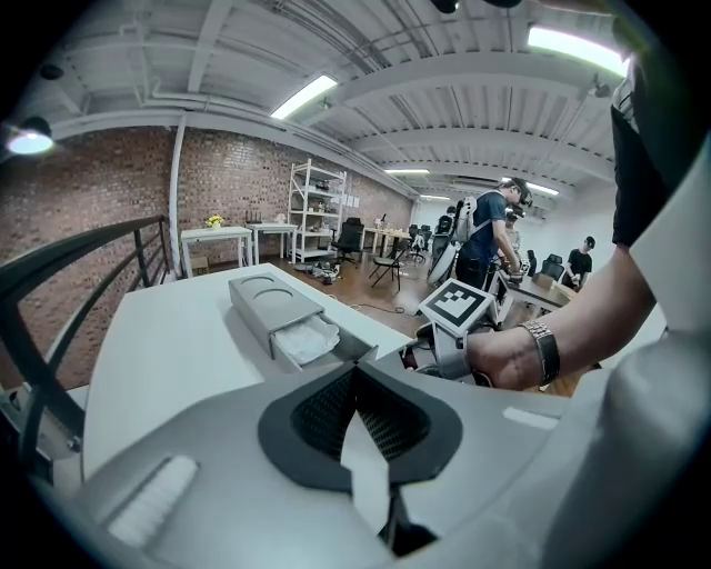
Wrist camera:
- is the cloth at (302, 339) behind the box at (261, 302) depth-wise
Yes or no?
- no
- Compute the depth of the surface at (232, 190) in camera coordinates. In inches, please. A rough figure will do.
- The surface at (232, 190) sits about 84 in away.
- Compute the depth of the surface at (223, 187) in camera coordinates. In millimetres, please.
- About 2010 mm.
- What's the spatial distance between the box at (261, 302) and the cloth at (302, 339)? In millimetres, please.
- Just about 111 mm.
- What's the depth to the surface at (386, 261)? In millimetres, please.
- 2404 mm.
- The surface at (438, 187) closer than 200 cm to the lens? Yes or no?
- no
